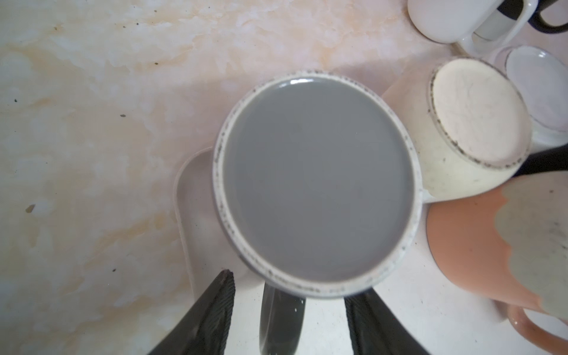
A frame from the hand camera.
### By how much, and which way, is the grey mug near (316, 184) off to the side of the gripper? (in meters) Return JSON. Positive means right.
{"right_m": 0.011}

